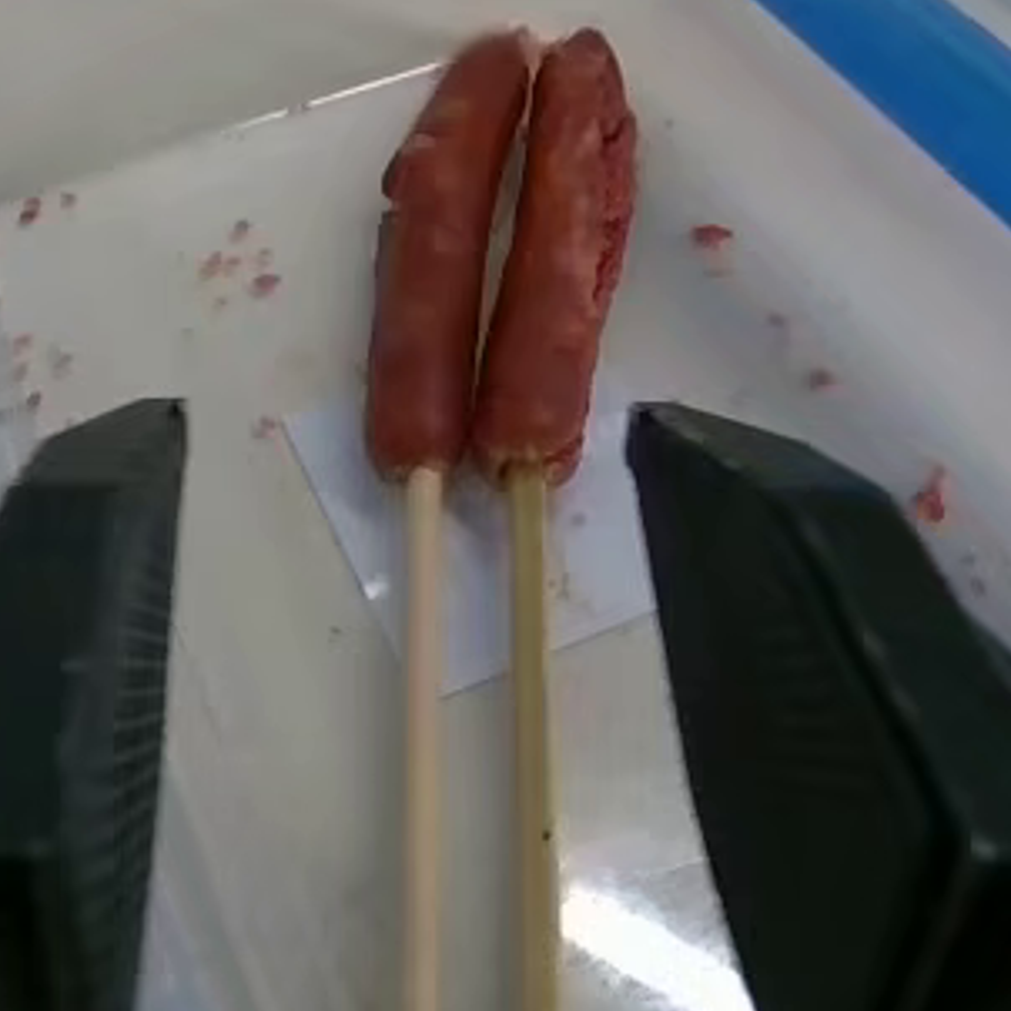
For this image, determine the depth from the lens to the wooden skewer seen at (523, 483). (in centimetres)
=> 18.5 cm
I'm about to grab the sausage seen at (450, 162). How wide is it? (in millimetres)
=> 17 mm
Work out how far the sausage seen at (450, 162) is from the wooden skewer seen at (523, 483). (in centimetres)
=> 5.9 cm
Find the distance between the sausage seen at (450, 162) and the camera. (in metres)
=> 0.217 m
